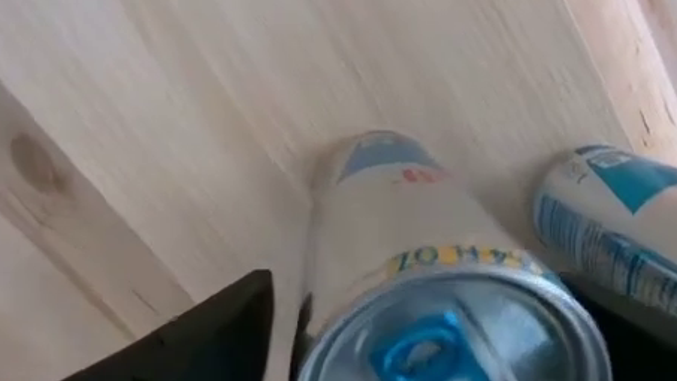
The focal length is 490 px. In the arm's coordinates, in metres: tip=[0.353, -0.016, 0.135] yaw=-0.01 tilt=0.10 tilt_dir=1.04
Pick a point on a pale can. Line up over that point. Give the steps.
Pale can: at (452, 374)
Spot straight below the gripper: (425, 289)
Offset right in the picture ≈ -0.001 m
Offset up in the picture ≈ 0.002 m
Picture right, in the arm's axes = (cos(yaw), sin(yaw)) = (cos(-0.01), sin(-0.01)) = (1.000, -0.010)
Picture up, in the arm's axes = (-sin(yaw), cos(yaw)) = (0.010, 1.000)
Move = offset right × picture right + offset up × picture up = -0.001 × (1.000, -0.010) + 0.002 × (0.010, 1.000) = (-0.001, 0.002) m
Target = tip + move = (0.353, -0.016) + (-0.001, 0.002) = (0.352, -0.014) m
Length of the move = √((-0.001)² + 0.002²) = 0.002 m
Lined up before moving (within 0.02 m)? 0.002 < 0.02, so yes
